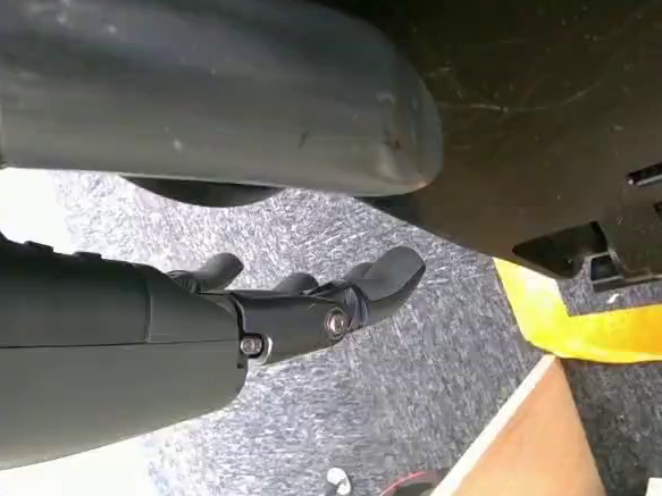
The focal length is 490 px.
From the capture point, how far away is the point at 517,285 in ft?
1.32

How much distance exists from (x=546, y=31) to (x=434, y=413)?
0.43 meters

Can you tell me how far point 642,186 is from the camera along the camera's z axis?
0.349 feet

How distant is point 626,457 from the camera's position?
0.39m

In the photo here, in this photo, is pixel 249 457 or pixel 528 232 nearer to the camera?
pixel 528 232

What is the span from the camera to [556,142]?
0.09 m

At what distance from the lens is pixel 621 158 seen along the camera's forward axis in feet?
0.31

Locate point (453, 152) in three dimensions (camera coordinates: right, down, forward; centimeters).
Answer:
(2.2, -1.8, 9.2)

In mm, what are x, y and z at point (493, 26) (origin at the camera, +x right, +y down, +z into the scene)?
(22, -30, 67)

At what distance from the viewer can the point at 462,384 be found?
0.44m

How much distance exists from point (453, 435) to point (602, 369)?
0.448 ft

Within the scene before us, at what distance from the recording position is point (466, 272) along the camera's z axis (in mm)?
414

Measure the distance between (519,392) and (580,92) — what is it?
32.9 centimetres

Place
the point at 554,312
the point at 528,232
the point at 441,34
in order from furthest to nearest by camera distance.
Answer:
the point at 554,312 > the point at 528,232 > the point at 441,34

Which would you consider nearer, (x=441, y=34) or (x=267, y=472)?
(x=441, y=34)

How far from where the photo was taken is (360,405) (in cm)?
48.1

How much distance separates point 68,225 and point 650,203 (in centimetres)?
71.6

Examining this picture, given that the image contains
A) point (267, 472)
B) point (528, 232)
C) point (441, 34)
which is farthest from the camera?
point (267, 472)

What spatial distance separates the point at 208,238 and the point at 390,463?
11.82 inches

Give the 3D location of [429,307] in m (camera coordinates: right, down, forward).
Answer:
(0.084, 0.051, 0.434)

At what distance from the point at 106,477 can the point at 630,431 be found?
669 millimetres

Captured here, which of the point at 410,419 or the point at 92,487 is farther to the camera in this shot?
the point at 92,487

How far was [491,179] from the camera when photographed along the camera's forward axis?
0.10 metres
